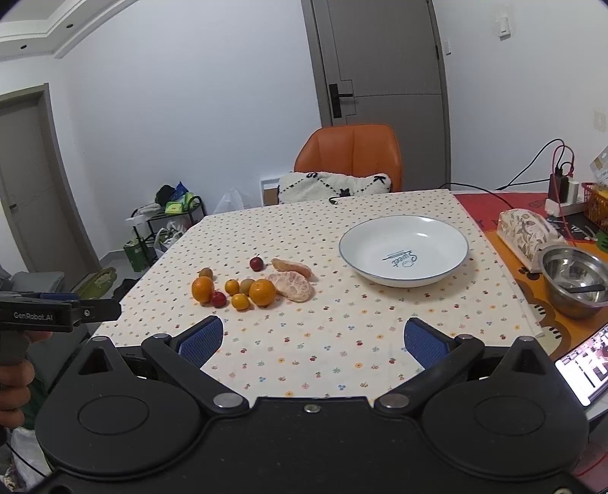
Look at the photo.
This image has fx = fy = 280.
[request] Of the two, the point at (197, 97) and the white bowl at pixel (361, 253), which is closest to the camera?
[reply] The white bowl at pixel (361, 253)
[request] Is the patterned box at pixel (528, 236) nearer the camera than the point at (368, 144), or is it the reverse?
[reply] The patterned box at pixel (528, 236)
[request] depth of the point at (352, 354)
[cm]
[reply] About 30.6 cm
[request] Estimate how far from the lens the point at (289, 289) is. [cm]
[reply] About 41.5 cm
